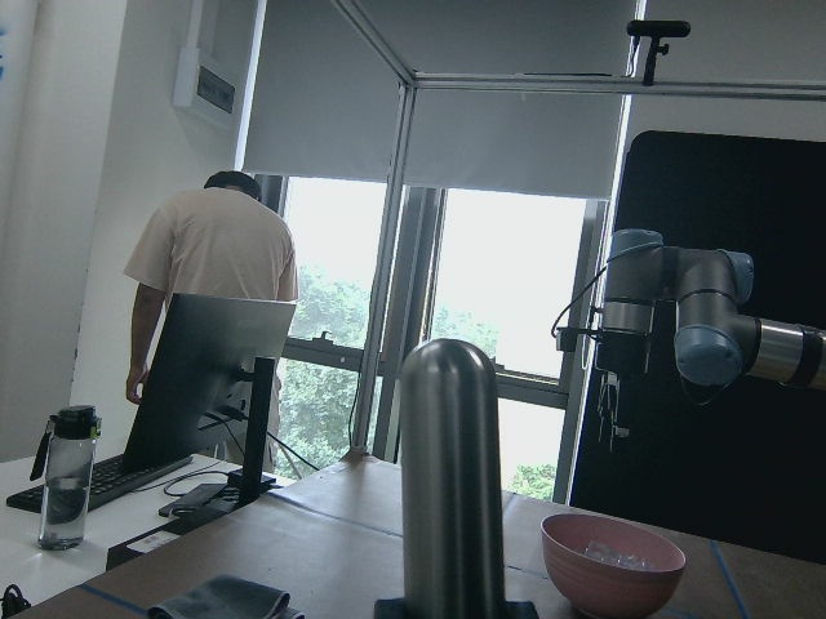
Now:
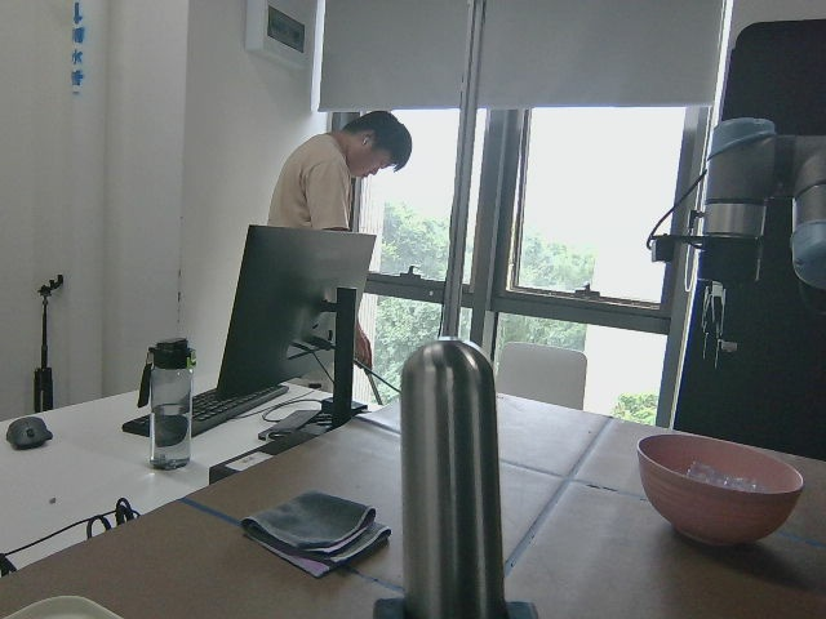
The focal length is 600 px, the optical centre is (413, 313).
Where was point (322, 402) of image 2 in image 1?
[228, 475]
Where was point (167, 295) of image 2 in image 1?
[63, 351]
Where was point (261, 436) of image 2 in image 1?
[163, 512]
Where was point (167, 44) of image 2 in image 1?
[88, 96]
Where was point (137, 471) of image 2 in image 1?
[22, 552]
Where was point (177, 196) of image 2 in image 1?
[85, 249]
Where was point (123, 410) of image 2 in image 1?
[10, 482]
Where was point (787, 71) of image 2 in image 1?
[672, 177]
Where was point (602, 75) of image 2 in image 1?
[512, 165]
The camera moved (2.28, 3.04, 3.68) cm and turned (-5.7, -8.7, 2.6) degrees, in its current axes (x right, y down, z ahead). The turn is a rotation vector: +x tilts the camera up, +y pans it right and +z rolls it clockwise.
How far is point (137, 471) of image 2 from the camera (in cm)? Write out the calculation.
Match in image 1: (22, 552)
Lens distortion: small
Corrected for the turn = (22, 552) rotated by (5.7, 8.7, -2.6) degrees = (159, 483)
Shift in x = 159 − 137 = 22 px
Pixels from centre = 159 − 413 = -254 px
Depth = (focal length × move right − pixels from centre × move ahead) ÷ shift = (600 × 2.28 − (-254) × 3.68) ÷ 22 = (1368 − (-934.72)) ÷ 22 = 2302.72 ÷ 22 = 104.7 cm
